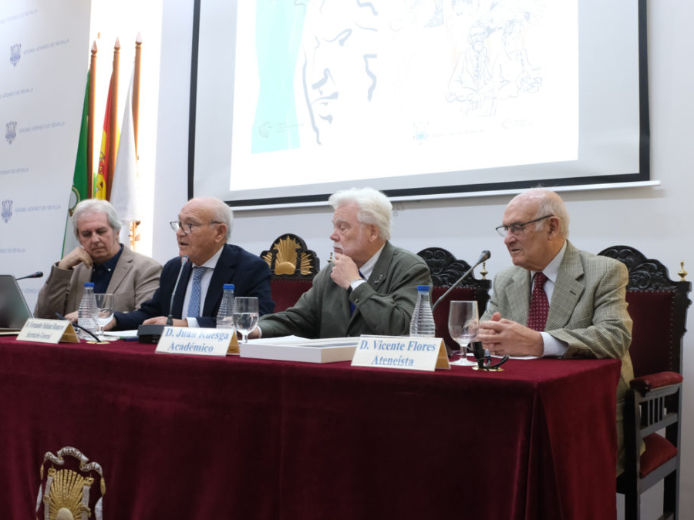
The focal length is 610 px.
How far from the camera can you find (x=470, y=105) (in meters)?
2.90

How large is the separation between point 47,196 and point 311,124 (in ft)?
7.06

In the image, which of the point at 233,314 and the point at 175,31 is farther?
the point at 175,31

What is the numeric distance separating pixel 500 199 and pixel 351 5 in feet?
4.42

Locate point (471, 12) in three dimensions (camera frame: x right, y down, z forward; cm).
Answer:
(60, -118, 292)

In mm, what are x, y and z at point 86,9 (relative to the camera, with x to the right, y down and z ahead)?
(-1801, -1734, 4196)

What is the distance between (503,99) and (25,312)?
2.17 meters

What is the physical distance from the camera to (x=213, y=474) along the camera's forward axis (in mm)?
1273

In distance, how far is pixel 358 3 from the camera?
10.6ft

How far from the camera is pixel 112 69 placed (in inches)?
165

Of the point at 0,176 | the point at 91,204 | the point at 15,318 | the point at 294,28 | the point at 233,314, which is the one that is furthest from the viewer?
the point at 0,176

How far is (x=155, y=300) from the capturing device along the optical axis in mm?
2529

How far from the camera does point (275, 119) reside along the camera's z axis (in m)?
3.47

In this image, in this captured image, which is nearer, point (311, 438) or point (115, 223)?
point (311, 438)

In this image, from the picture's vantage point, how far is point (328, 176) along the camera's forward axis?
128 inches

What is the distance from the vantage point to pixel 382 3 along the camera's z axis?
3.15 m

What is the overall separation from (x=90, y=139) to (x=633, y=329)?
11.3 ft

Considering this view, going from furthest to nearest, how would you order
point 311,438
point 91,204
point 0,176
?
1. point 0,176
2. point 91,204
3. point 311,438

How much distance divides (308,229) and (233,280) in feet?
3.22

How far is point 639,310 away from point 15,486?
1972mm

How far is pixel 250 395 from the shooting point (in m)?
1.24

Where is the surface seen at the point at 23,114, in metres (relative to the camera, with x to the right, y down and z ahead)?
(-2.40, -1.08, 4.49)

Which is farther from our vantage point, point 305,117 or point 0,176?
point 0,176
